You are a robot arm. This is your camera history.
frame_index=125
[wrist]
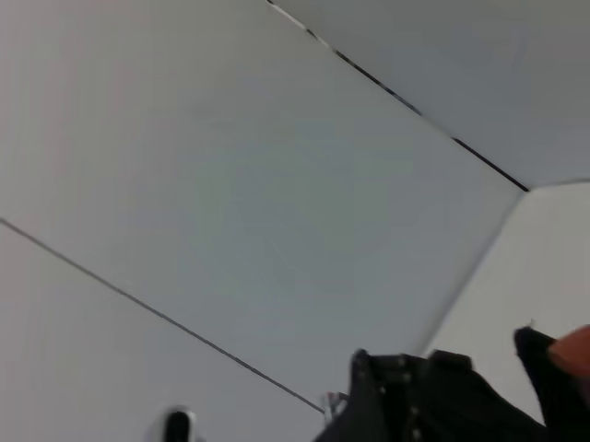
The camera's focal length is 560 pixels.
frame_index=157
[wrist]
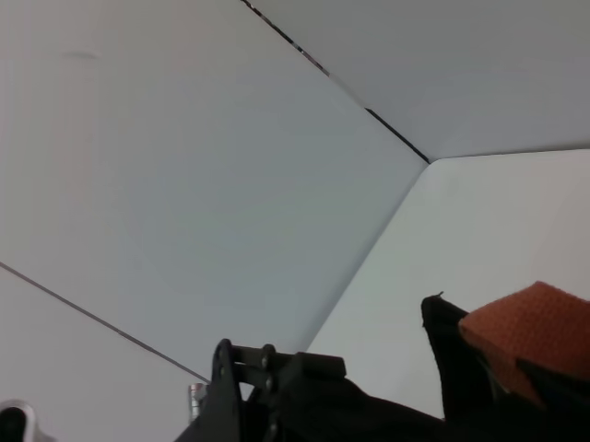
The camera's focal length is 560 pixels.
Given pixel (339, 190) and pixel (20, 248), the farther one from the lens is pixel (339, 190).
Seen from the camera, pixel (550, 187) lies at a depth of 0.53 meters.
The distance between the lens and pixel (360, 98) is 0.70 meters.
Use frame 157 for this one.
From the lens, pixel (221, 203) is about 0.66 meters away.
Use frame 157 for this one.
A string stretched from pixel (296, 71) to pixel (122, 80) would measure 0.20 meters.
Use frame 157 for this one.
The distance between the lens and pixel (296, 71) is 0.67 meters.
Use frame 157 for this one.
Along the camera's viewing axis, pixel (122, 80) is 0.60 meters out.
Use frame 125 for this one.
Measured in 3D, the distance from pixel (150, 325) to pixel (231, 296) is 0.10 meters.
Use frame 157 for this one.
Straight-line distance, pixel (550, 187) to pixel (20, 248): 0.53 meters.
